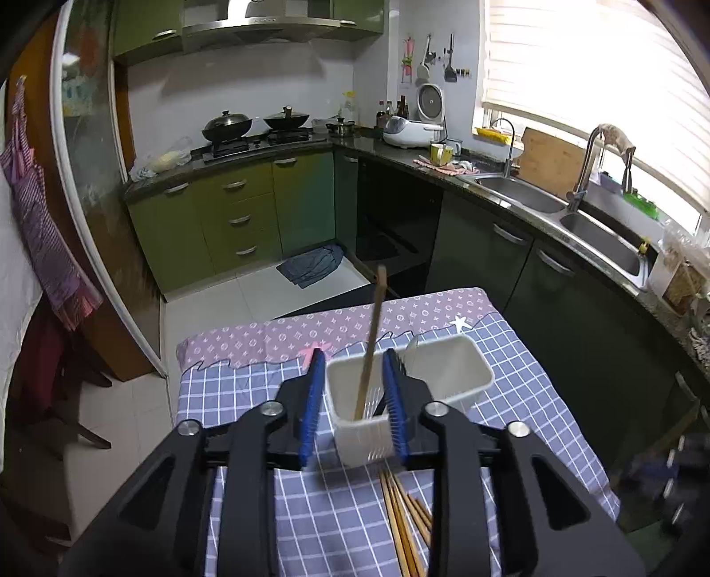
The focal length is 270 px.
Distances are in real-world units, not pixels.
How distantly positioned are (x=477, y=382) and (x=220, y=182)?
152.6 cm

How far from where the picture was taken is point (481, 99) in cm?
112.7

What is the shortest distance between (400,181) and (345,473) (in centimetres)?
114.1

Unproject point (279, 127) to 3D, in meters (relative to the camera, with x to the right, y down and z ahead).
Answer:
(-0.469, -1.049, 1.488)

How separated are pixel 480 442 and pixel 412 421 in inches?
0.85

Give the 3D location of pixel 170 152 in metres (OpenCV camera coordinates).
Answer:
(-1.109, -0.843, 1.231)

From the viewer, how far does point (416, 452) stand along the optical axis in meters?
0.06

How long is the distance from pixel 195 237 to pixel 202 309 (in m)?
0.44

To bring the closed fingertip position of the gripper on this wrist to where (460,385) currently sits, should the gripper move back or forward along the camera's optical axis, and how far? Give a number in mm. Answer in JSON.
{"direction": "forward", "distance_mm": 122}

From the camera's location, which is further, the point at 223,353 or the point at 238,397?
the point at 223,353

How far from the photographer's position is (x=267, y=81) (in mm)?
1466

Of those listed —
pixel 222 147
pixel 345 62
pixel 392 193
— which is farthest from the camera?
pixel 345 62

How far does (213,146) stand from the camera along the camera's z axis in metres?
1.42

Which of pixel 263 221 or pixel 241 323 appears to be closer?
pixel 241 323

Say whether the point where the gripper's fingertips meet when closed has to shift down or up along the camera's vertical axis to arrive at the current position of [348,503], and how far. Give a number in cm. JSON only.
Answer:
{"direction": "down", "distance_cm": 21.4}

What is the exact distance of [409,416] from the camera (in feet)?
0.25

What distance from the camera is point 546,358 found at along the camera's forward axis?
744mm

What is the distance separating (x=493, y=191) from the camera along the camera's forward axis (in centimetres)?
83.9

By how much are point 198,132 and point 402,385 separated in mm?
2060

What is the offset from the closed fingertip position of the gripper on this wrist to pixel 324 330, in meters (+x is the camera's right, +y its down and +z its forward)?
(-0.047, 0.033, 0.331)

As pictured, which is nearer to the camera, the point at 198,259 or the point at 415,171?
the point at 415,171

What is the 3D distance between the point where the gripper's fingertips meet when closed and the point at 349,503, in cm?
24.5

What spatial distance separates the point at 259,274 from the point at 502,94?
187.6 centimetres

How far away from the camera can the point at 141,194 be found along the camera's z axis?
107.4cm

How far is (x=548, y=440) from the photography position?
0.28 metres

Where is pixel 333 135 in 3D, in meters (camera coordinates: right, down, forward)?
(-0.125, -1.061, 1.653)

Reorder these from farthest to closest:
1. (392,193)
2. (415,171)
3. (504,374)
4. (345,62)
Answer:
(345,62) → (392,193) → (415,171) → (504,374)
